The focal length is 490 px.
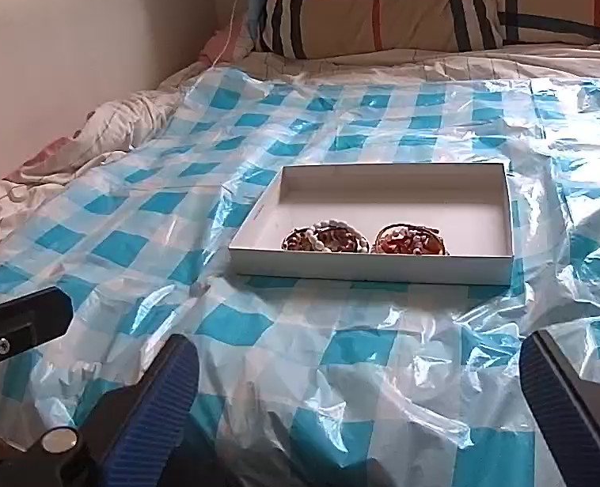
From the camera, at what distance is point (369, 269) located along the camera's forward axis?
0.471 m

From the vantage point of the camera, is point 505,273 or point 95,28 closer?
point 505,273

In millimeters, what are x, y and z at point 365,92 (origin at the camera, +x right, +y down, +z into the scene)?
(135, -322, 996)

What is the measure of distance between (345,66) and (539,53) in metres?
0.476

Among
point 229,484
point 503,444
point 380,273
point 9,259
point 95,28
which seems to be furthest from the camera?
point 95,28

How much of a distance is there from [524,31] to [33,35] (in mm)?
1157

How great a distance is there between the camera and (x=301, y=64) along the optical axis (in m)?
1.211

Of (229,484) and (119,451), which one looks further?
(229,484)

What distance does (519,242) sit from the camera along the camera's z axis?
472 mm

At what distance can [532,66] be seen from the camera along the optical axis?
35.97 inches

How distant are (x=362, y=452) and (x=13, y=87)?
99.2 cm

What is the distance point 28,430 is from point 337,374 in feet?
0.944

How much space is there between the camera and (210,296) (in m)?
0.465

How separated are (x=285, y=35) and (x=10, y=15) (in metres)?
0.713

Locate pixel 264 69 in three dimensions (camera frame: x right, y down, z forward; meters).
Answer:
(-0.099, -0.451, 1.217)

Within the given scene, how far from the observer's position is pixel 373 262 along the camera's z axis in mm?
466

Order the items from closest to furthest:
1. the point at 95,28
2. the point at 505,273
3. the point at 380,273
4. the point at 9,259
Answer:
the point at 505,273 < the point at 380,273 < the point at 9,259 < the point at 95,28

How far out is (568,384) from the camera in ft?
0.286

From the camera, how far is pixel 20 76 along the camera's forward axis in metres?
0.888

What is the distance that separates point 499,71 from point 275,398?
88.6 centimetres

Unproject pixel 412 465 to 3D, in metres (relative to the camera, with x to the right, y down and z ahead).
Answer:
(0.068, 0.142, 0.281)

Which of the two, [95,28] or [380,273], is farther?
[95,28]

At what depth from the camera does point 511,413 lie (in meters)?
0.294
